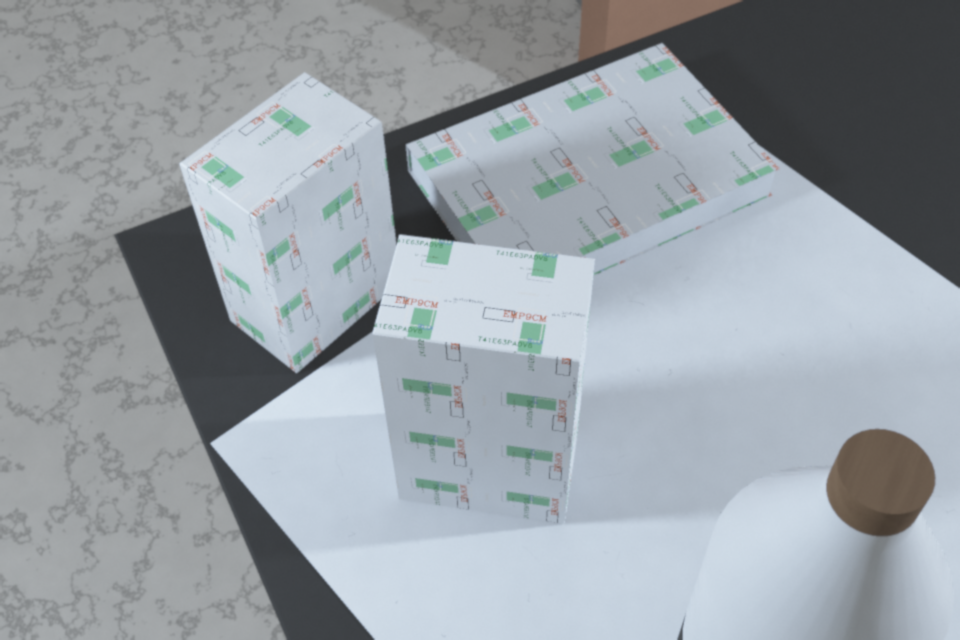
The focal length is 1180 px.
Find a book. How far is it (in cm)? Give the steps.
Pixel: (594, 165)
Endpoints: (449, 230), (732, 118)
Size in pixels = √((732 − 449)² + (230 − 118)²) = 304 px
Actual size ≈ 22.1 cm
Distance from the camera = focal length × actual size / size in pixels = 1180 × 22.1 / 304 = 85.8 cm
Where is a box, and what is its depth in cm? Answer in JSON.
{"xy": [296, 217], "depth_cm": 66.8}
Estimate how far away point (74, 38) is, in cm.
236.9
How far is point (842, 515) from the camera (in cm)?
37.3
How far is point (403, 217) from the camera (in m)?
0.840
